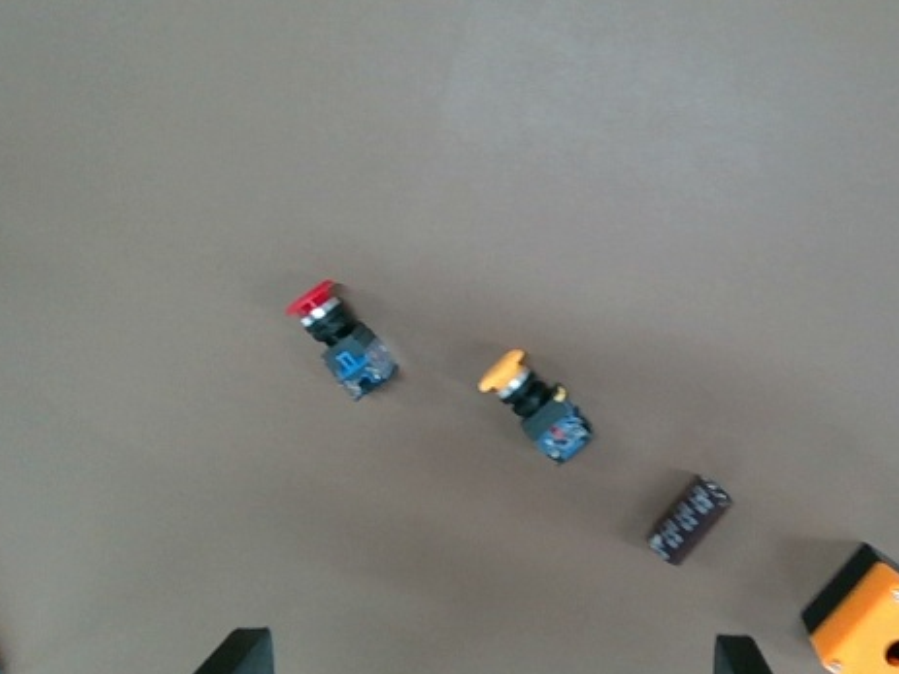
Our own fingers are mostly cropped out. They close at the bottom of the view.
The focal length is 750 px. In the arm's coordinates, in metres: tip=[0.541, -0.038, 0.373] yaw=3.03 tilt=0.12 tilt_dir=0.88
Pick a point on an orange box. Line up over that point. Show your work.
Orange box: at (890, 632)
Going straight down, the gripper lands at: (563, 352)
Offset right in the image ≈ 0.219 m
Offset up in the image ≈ -0.179 m
Image right, in the arm's axes = (cos(yaw), sin(yaw)) = (cos(3.03), sin(3.03)) = (-0.994, 0.111)
Image up, in the arm's axes = (-sin(yaw), cos(yaw)) = (-0.111, -0.994)
Move = offset right · image right + offset up · image up = 0.219 · (-0.994, 0.111) + (-0.179) · (-0.111, -0.994) = (-0.198, 0.202) m
Goal = tip + move = (0.541, -0.038) + (-0.198, 0.202) = (0.343, 0.164) m
Distance to move = √((-0.198)² + 0.202²) = 0.283 m
Lined up before moving (within 0.02 m)? 0.283 ≥ 0.02, so no
